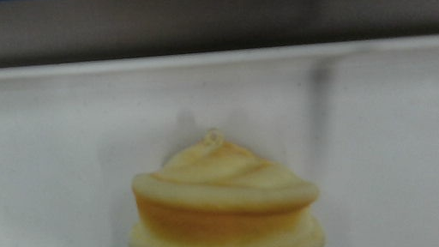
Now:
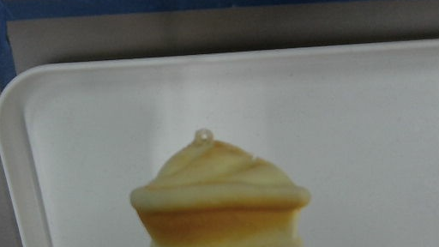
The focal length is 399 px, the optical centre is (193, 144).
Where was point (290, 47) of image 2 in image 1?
[296, 44]
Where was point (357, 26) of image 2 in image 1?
[396, 10]
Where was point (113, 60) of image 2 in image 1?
[39, 65]
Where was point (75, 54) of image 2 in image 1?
out of view
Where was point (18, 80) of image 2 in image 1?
out of view
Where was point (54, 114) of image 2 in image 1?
out of view
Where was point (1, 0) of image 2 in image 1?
out of view
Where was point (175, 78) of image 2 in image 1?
[129, 90]
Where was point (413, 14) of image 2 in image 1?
out of view
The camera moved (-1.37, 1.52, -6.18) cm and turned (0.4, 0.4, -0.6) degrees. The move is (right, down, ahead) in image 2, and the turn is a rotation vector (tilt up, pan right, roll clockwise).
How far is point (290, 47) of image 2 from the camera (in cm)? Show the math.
Match in image 1: (296, 44)
Lens distortion: small
Without the rotation = (296, 44) rotated by (-0.4, -0.4, 0.6) degrees = (294, 48)
Shift in x = 294 - 290 = 4 px, too small to triangulate
Estimated depth ≈ 19.3 cm
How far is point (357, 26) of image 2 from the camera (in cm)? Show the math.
Match in image 1: (396, 10)
Lens distortion: small
Without the rotation = (396, 10) rotated by (-0.4, -0.4, 0.6) degrees = (393, 16)
Shift in x = 393 - 357 = 36 px
Pixels from centre = 393 - 193 = 200 px
Depth = (focal length * move right - pixels from centre * move ahead) / shift = (399 * (-1.37) - 200 * (-6.18)) / 36 = (-546.63 - (-1236)) / 36 = 689.37 / 36 = 19.1 cm
